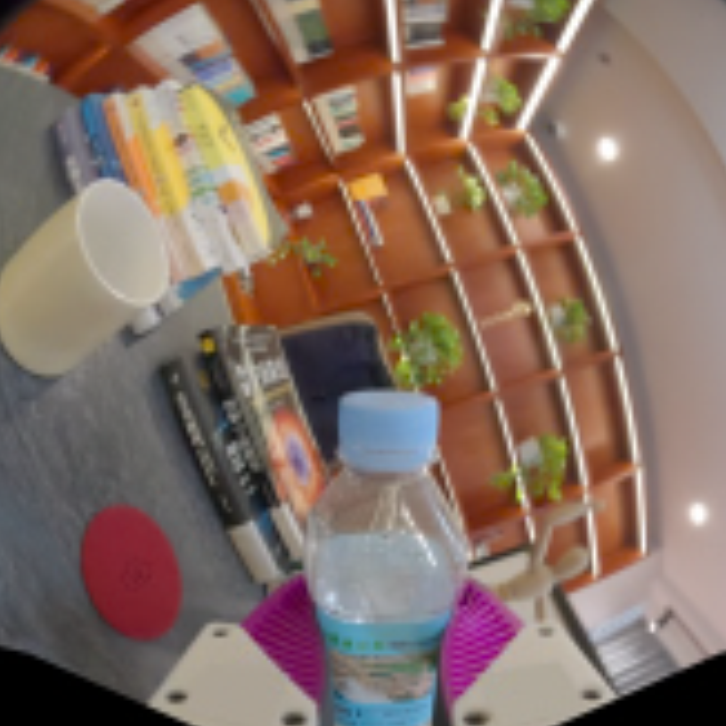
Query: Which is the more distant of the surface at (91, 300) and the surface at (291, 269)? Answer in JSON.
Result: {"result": "surface at (291, 269)"}
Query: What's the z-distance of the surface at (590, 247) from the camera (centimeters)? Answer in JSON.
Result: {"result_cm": 208.1}
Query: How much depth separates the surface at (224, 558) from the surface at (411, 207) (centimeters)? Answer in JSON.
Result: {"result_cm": 208.8}
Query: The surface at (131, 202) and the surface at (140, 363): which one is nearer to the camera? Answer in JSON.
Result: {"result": "surface at (131, 202)"}
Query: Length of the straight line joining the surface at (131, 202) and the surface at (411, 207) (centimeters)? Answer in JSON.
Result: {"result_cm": 241.8}
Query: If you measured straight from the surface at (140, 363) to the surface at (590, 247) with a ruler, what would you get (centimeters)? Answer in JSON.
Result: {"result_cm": 252.7}
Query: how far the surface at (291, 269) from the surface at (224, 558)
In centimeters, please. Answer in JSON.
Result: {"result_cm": 221.8}
